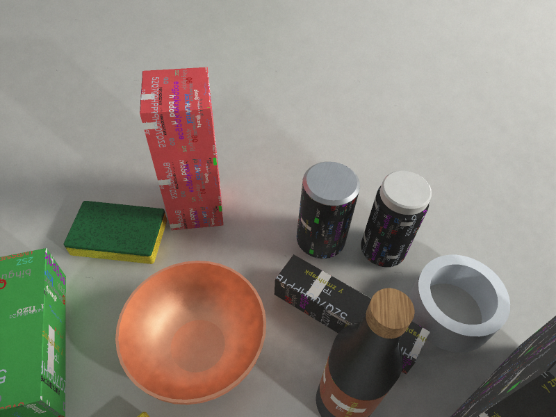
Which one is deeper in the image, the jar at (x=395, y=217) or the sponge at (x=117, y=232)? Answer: The sponge.
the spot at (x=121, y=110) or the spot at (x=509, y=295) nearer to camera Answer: The spot at (x=509, y=295).
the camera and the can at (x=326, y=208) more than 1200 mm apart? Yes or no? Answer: No.
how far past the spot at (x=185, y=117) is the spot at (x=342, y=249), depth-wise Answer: 142 mm.
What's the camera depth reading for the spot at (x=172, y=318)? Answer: 541 mm.
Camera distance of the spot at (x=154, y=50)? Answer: 871 mm.
